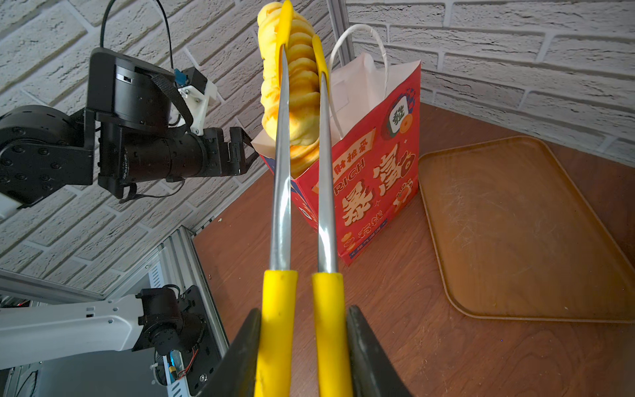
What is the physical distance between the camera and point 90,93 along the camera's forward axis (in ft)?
0.699

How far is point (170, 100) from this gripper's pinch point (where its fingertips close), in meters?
0.263

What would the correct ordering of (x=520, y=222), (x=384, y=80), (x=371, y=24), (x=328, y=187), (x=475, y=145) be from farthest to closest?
(x=371, y=24)
(x=475, y=145)
(x=520, y=222)
(x=384, y=80)
(x=328, y=187)

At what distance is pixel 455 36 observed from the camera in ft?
1.521

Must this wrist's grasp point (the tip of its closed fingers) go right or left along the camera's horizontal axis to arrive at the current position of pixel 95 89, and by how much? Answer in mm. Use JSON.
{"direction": "left", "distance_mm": 205}

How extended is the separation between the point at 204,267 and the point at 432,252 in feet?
1.708

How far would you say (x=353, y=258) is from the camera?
1.415 feet

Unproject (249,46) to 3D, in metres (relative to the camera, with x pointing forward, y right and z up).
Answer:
(0.596, -0.155, 0.371)

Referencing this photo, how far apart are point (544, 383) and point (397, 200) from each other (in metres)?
0.280

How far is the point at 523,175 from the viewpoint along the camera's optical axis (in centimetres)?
40.7

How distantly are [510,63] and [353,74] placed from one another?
1.108 ft

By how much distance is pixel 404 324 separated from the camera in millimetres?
355

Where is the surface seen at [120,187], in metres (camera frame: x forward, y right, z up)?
(0.264, -0.221, 0.009)

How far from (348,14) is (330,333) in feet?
2.609

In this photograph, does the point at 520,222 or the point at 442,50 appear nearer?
the point at 520,222

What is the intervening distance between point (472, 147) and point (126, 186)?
1.982ft

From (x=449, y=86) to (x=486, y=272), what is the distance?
408 mm

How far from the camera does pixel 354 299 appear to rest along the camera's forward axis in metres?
0.402

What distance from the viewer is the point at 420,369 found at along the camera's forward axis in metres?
0.321

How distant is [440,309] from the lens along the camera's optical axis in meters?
0.348

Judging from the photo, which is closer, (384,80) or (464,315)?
(384,80)

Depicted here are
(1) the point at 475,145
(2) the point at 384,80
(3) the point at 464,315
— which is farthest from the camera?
(1) the point at 475,145

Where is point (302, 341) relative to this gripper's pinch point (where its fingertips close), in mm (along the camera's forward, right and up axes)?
(299, -9, -191)

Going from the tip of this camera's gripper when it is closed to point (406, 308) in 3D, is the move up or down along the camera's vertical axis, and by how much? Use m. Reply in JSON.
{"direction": "down", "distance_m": 0.123}

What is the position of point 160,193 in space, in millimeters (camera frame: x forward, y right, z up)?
(620, -408, 4)

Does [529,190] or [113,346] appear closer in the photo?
[113,346]

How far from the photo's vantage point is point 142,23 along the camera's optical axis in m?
0.443
